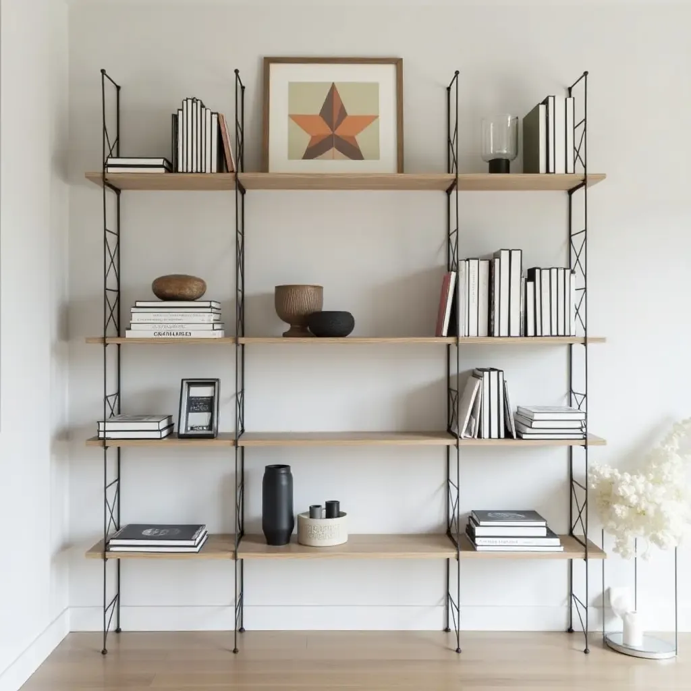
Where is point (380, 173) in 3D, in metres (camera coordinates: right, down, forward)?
(0.14, -0.72, 2.88)

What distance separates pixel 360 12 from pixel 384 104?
1.34 ft

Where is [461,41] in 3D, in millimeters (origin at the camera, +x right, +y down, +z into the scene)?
(501, -1308, 2967)

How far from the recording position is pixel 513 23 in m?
2.96

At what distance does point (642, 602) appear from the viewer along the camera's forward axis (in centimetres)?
296

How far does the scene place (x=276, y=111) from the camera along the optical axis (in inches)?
116

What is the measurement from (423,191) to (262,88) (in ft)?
2.68

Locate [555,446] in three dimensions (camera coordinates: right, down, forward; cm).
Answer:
(88, 42, 290)

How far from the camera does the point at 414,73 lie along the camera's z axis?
2.97m

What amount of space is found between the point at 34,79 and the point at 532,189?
6.71 feet

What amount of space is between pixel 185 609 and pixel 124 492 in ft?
1.85

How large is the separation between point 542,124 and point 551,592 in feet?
6.45

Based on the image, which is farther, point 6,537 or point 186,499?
point 186,499

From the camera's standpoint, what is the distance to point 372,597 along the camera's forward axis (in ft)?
9.77

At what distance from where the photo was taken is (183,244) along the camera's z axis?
298 cm

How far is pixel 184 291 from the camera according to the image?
8.97 feet

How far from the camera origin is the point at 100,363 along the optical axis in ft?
9.77

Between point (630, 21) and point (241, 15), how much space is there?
5.48 ft

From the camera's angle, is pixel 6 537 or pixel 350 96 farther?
pixel 350 96

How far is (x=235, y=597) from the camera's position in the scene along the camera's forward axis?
284 centimetres
